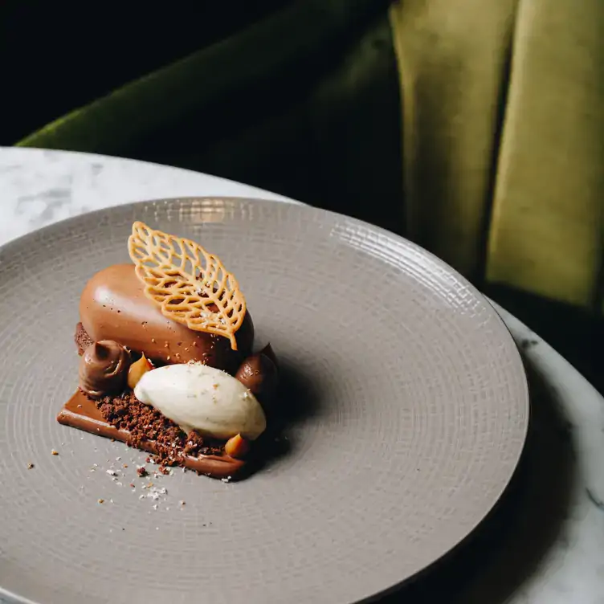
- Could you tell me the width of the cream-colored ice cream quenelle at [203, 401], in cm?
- 2.9 centimetres
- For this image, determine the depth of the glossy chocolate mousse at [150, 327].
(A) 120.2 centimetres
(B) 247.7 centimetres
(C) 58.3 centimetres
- (C) 58.3 centimetres
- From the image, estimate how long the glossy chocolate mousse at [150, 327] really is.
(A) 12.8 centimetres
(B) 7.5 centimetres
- (B) 7.5 centimetres
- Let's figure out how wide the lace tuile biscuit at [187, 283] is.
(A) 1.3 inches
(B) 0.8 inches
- (A) 1.3 inches
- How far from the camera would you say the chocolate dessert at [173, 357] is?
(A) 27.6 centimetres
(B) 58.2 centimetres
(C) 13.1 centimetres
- (B) 58.2 centimetres
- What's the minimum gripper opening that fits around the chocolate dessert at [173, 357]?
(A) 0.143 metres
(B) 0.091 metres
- (B) 0.091 metres
